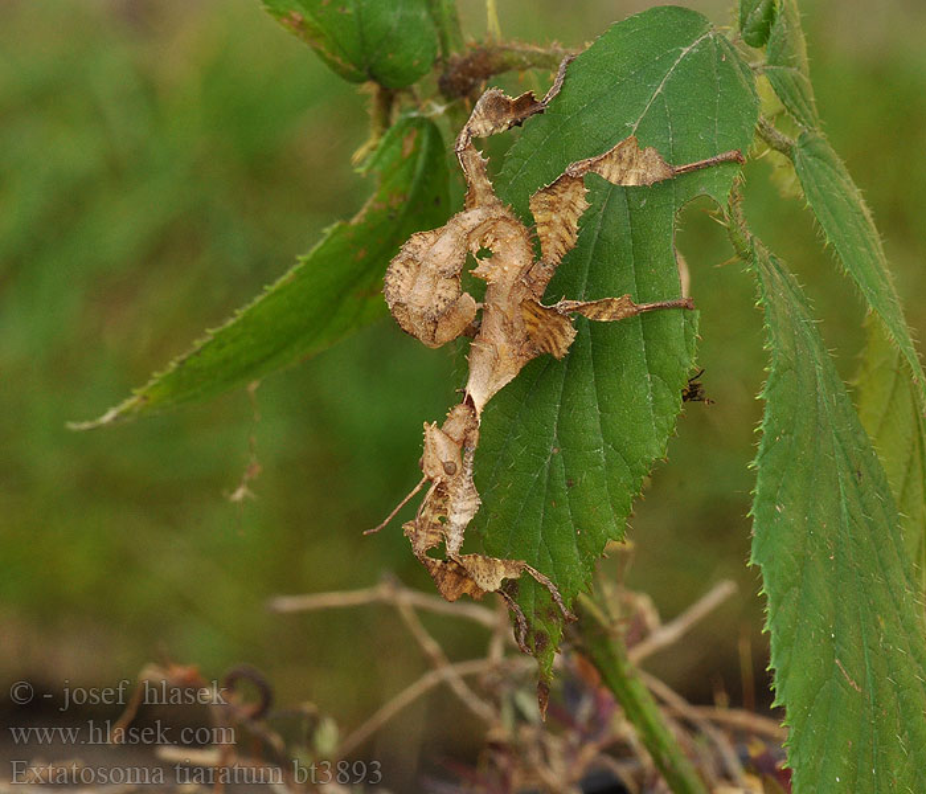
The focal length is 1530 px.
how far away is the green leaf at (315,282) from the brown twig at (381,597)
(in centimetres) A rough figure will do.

10 centimetres

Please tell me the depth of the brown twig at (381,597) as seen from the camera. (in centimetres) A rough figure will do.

35 centimetres from the camera.

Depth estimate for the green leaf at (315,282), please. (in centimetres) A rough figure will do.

Estimated at 26 centimetres.

